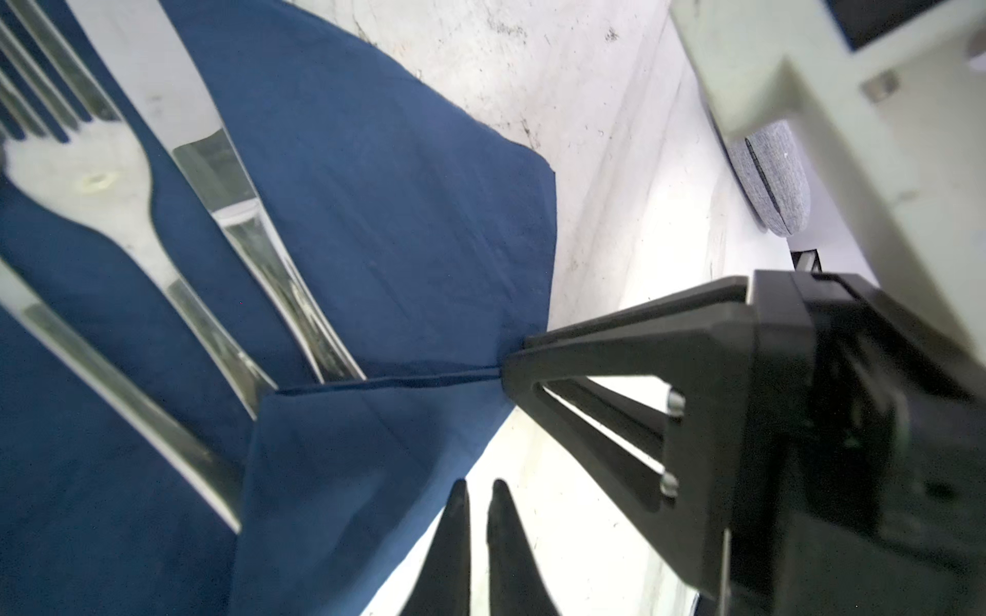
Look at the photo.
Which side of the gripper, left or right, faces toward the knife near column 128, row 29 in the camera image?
Left.
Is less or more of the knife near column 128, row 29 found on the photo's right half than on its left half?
Less.
